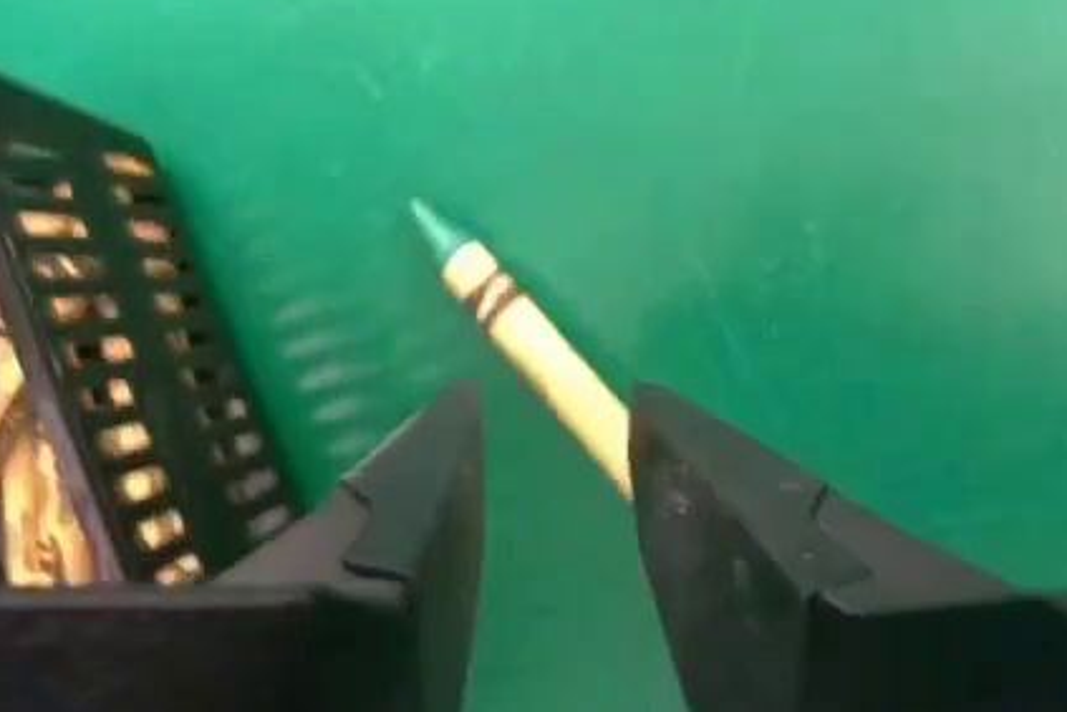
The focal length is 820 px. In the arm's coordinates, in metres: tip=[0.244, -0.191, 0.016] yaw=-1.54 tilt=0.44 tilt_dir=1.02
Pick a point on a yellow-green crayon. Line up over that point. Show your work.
Yellow-green crayon: at (513, 319)
Spot straight below the gripper: (594, 385)
Error right in the picture ≈ -0.014 m
Error up in the picture ≈ 0.009 m
Picture right, in the arm's axes = (cos(yaw), sin(yaw)) = (cos(-1.54), sin(-1.54)) = (0.031, -1.000)
Picture up, in the arm's axes = (-sin(yaw), cos(yaw)) = (1.000, 0.031)
Move = error right · picture right + error up · picture up = -0.014 · (0.031, -1.000) + 0.009 · (1.000, 0.031) = (0.009, 0.014) m
Target = tip + move = (0.244, -0.191) + (0.009, 0.014) = (0.253, -0.177) m
Length of the move = √(0.009² + 0.014²) = 0.017 m
Lined up before the move (within 0.02 m)? 0.017 < 0.02, so yes
